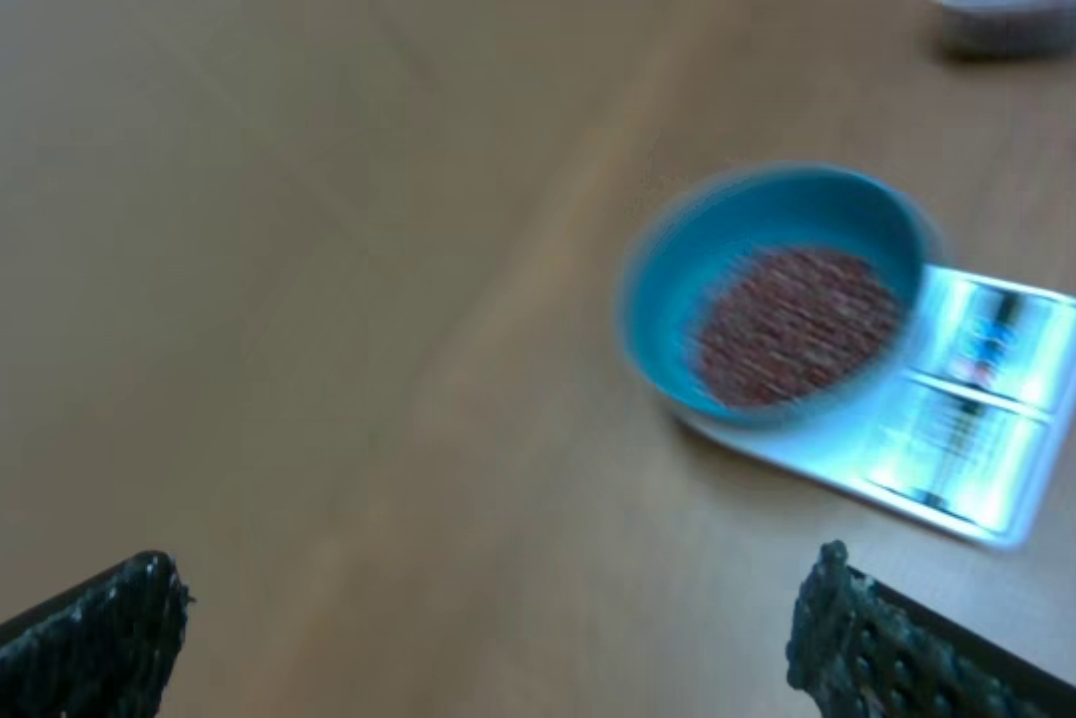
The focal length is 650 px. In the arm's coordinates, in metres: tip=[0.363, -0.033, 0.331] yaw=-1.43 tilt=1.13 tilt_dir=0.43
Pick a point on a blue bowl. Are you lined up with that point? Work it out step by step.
Blue bowl: at (790, 206)
Spot straight below the gripper: below the image
Gap right in the image ~ 0.065 m
Gap up in the image ~ 0.286 m
Image right, in the arm's axes = (cos(yaw), sin(yaw)) = (cos(-1.43), sin(-1.43)) = (0.140, -0.990)
Image up, in the arm's axes = (-sin(yaw), cos(yaw)) = (0.990, 0.140)
Move = gap right * image right + gap up * image up = 0.065 * (0.140, -0.990) + 0.286 * (0.990, 0.140) = (0.292, -0.024) m
New position = tip + move = (0.363, -0.033) + (0.292, -0.024) = (0.655, -0.057) m
Length of the move = sqrt(0.292**2 + (-0.024)**2) = 0.293 m
Lined up (within 0.02 m)? 0.293 >= 0.02, so no
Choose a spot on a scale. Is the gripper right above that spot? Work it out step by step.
Scale: at (941, 441)
Spot straight below the gripper: below the image
Gap right in the image ~ 0.101 m
Gap up in the image ~ 0.139 m
Image right, in the arm's axes = (cos(yaw), sin(yaw)) = (cos(-1.43), sin(-1.43)) = (0.140, -0.990)
Image up, in the arm's axes = (-sin(yaw), cos(yaw)) = (0.990, 0.140)
Move = gap right * image right + gap up * image up = 0.101 * (0.140, -0.990) + 0.139 * (0.990, 0.140) = (0.152, -0.081) m
New position = tip + move = (0.363, -0.033) + (0.152, -0.081) = (0.515, -0.114) m
Length of the move = sqrt(0.152**2 + (-0.081)**2) = 0.172 m
Lined up (within 0.02 m)? 0.172 >= 0.02, so no
